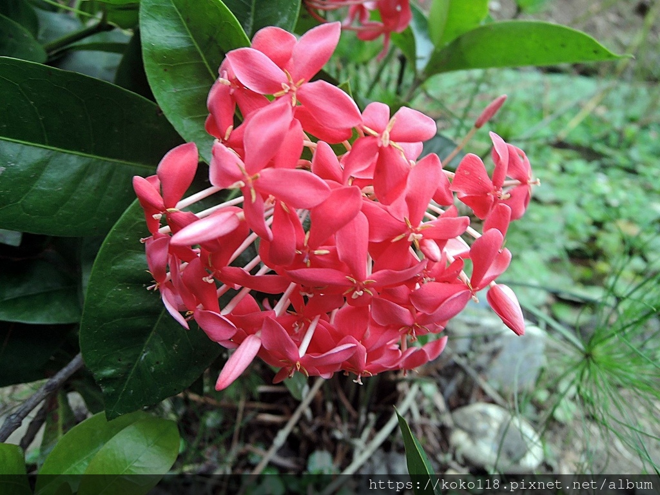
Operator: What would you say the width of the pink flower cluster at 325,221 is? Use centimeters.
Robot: 9.0 cm
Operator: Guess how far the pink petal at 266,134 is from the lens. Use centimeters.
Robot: 12.4 cm
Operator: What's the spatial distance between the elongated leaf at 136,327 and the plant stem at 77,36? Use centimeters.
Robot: 10.6 cm
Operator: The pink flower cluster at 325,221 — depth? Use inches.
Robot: 5.1 in
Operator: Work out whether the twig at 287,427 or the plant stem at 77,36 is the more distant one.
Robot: the twig
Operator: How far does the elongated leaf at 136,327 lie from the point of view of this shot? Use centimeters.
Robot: 15.7 cm
